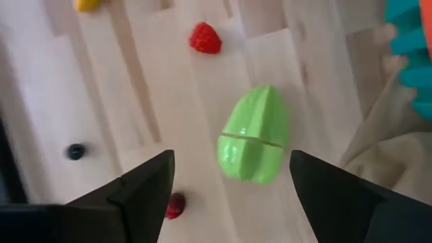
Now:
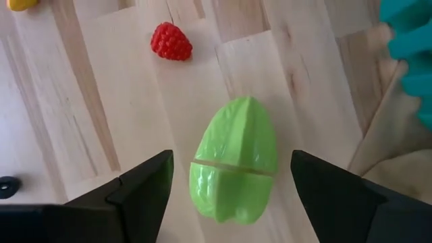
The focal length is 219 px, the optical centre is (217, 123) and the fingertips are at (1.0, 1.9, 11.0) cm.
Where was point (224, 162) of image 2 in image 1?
[246, 136]
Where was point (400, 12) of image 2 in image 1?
[403, 15]
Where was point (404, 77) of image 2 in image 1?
[404, 71]
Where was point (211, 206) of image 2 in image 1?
[235, 170]
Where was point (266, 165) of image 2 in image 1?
[280, 140]
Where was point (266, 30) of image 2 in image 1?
[285, 28]
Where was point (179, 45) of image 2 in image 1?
[212, 41]
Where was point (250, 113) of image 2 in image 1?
[268, 99]
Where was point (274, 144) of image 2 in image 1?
[287, 123]
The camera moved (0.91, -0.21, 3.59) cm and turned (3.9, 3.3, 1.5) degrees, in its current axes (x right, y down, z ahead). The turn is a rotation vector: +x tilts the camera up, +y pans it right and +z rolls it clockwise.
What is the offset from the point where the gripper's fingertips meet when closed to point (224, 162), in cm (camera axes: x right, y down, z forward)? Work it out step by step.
Match in image 1: (246, 136)
Lens distortion: small
With the camera's turn undone = (246, 136) rotated by (-3.9, -3.3, -1.5) degrees = (234, 150)
Parallax in y = 150 - 162 = -12 px
Pixels from centre = 150 - 123 = 27 px
Depth = (focal length · move down - pixels from centre · move ahead) / parallax = (219 · (-0.21) - 27 · 3.59) / (-12) = (-45.99 - 96.93) / (-12) = -142.92 / (-12) = 11.9 cm
Right of the camera = (x - centre x) · depth / focal length = (224 - 217) · 11.9 / 219 = 0.4 cm
Down from the camera = (y - centre y) · depth / focal length = (162 - 123) · 11.9 / 219 = 2.1 cm
Offset = (right, down, depth) - fingertips = (0.4, 2.1, 11.9) - (1.0, 1.9, 11.0) = (-0.6, 0.2, 0.9) cm
Would the fingertips close on that exact spot? maybe
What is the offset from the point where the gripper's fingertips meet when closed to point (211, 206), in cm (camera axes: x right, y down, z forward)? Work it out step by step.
Match in image 1: (235, 170)
Lens distortion: small
With the camera's turn undone = (235, 170) rotated by (-3.9, -3.3, -1.5) degrees = (224, 185)
Parallax in y = 185 - 206 = -21 px
Pixels from centre = 185 - 123 = 62 px
Depth = (focal length · move down - pixels from centre · move ahead) / parallax = (219 · (-0.21) - 62 · 3.59) / (-21) = (-45.99 - 222.58) / (-21) = -268.57 / (-21) = 12.8 cm
Right of the camera = (x - centre x) · depth / focal length = (211 - 217) · 12.8 / 219 = -0.4 cm
Down from the camera = (y - centre y) · depth / focal length = (206 - 123) · 12.8 / 219 = 4.9 cm
Offset = (right, down, depth) - fingertips = (-0.4, 4.9, 12.8) - (1.0, 1.9, 11.0) = (-1.4, 3.0, 1.8) cm
Would the fingertips close on that exact spot? no
